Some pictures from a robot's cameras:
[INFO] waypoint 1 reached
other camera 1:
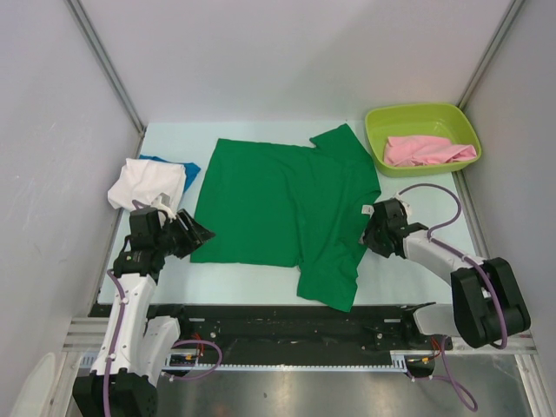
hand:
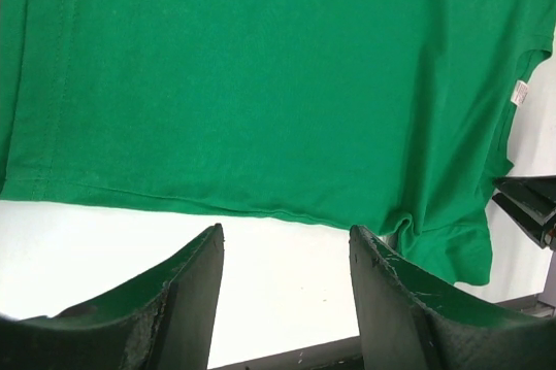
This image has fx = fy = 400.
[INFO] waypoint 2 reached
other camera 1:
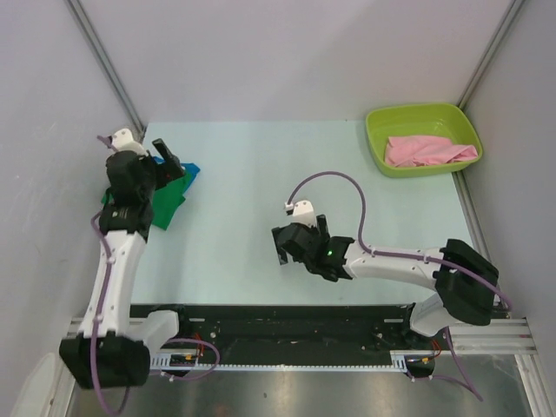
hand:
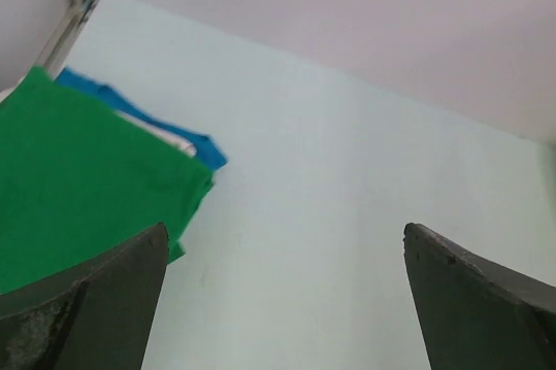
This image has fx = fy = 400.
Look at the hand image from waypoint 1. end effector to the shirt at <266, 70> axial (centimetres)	16
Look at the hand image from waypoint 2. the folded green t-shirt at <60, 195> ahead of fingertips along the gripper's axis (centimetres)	16
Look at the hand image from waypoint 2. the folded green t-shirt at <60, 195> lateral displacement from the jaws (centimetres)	left 22
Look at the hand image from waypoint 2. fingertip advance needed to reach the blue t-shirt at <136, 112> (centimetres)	32
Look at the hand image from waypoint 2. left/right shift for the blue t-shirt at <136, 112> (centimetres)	left 19
